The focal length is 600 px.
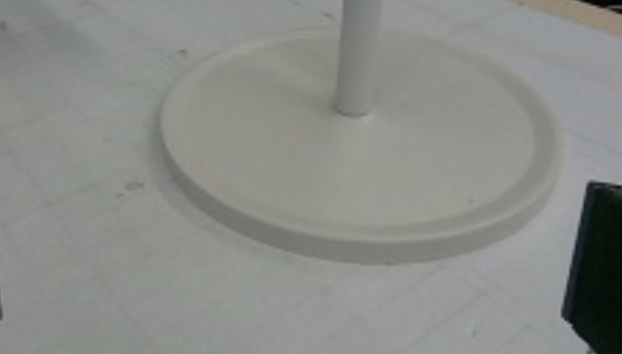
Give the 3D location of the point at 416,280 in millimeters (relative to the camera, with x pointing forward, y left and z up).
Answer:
(249, -41, -41)

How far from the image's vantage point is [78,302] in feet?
0.745

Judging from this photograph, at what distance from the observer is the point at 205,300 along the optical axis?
9.18 inches

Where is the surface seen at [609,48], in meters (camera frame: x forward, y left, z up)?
(0.423, -0.190, 0.083)

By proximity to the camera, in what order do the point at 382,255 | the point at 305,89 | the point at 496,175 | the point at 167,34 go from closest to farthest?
the point at 382,255, the point at 496,175, the point at 305,89, the point at 167,34

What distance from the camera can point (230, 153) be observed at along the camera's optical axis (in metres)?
0.294

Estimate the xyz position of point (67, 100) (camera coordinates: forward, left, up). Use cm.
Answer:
(34.7, 14.7, 4.6)

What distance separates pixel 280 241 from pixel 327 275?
25 millimetres

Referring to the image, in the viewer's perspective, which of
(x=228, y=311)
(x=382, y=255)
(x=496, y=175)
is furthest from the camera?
(x=496, y=175)

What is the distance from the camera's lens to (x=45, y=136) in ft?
1.037

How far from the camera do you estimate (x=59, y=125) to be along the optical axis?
0.325m

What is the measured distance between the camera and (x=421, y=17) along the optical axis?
458 millimetres

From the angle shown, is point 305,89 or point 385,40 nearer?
point 305,89

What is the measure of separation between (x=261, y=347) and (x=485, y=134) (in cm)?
16.5

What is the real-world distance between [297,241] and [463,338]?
7.3cm

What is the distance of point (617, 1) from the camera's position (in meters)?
1.671

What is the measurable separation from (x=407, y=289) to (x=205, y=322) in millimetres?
81

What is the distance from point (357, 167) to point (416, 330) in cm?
8.7

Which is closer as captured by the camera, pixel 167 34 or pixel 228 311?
pixel 228 311

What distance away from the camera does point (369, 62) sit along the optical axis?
1.019 feet

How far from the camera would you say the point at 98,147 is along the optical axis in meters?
0.309

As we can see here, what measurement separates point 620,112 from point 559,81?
3.9 centimetres

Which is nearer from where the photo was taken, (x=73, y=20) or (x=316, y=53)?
(x=316, y=53)
